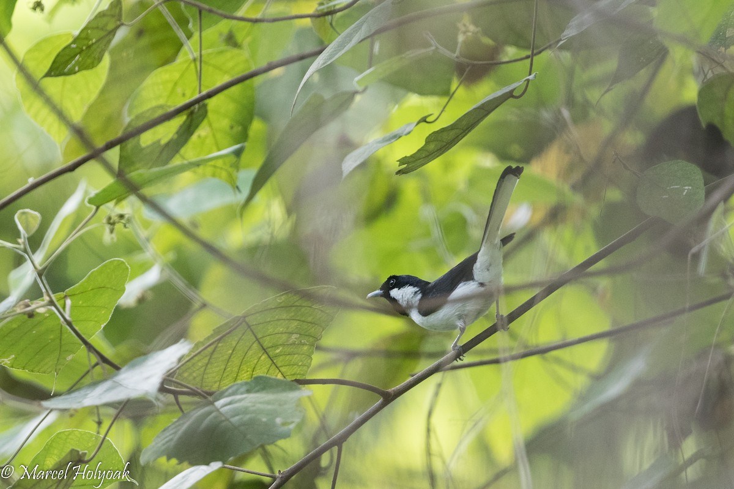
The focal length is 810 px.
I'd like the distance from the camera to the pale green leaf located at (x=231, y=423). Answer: 387 mm.
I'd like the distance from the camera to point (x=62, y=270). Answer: 701 mm.
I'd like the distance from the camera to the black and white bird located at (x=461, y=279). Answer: 523 mm.
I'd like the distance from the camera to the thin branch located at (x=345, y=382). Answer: 402 mm.
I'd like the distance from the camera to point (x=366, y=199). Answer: 661 mm.
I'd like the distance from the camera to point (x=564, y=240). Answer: 540 mm.
